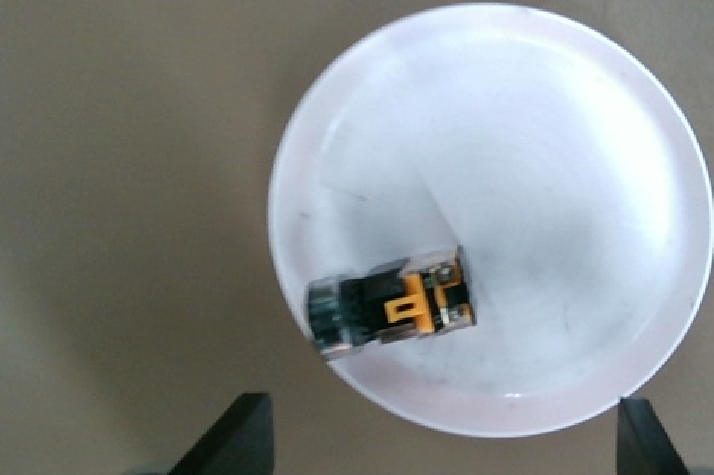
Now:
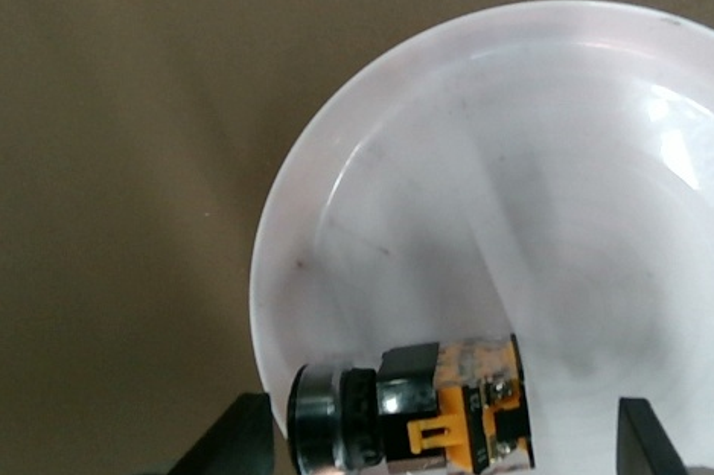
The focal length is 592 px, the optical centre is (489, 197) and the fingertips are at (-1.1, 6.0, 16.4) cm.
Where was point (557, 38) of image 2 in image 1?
[457, 32]
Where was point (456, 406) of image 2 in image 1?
[417, 287]
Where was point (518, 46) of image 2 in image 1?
[432, 40]
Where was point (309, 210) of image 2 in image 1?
[305, 176]
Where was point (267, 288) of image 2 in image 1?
[283, 234]
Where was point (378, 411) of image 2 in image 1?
[366, 299]
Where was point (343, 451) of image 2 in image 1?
[348, 335]
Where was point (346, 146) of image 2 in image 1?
[324, 126]
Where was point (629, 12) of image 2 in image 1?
[497, 8]
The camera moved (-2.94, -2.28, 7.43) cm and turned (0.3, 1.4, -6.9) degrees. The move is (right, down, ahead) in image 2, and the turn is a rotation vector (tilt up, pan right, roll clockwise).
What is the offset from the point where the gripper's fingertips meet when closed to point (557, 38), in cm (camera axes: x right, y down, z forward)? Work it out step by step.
In image 1: (457, 32)
Lens distortion: small
Corrected for the turn = (457, 32) rotated by (-0.3, -1.4, 6.9) degrees = (462, 32)
Disparity in x = 462 - 557 = -95 px
Pixels from centre = 462 - 489 = -27 px
Depth = (focal length · move right - pixels from centre · move ahead) / disparity = (592 · (-2.94) - (-27) · 7.43) / (-95) = (-1740.48 - (-200.61)) / (-95) = -1539.87 / (-95) = 16.2 cm
Right of the camera = (x - centre x) · depth / focal length = (557 - 489) · 16.2 / 592 = 1.9 cm
Down from the camera = (y - centre y) · depth / focal length = (38 - 197) · 16.2 / 592 = -4.4 cm
Offset = (right, down, depth) - fingertips = (1.9, -4.4, 16.2) - (-1.1, 6.0, 16.4) = (3.0, -10.4, -0.2) cm
Between the fingers? no
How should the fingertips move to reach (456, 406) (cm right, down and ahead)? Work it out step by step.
In image 1: (417, 287)
Lens distortion: small
Corrected for the turn = (417, 287) rotated by (-0.3, -1.4, 6.9) degrees = (392, 280)
Disparity in y = 280 - 406 = -126 px
Pixels from centre = 280 - 197 = 83 px
Depth = (focal length · move down - pixels from centre · move ahead) / disparity = (592 · (-2.28) - 83 · 7.43) / (-126) = (-1349.76 - 616.69) / (-126) = -1966.45 / (-126) = 15.6 cm
Right of the camera = (x - centre x) · depth / focal length = (456 - 489) · 15.6 / 592 = -0.9 cm
Down from the camera = (y - centre y) · depth / focal length = (406 - 197) · 15.6 / 592 = 5.5 cm
Offset = (right, down, depth) - fingertips = (-0.9, 5.5, 15.6) - (-1.1, 6.0, 16.4) = (0.2, -0.5, -0.8) cm
Between the fingers? yes
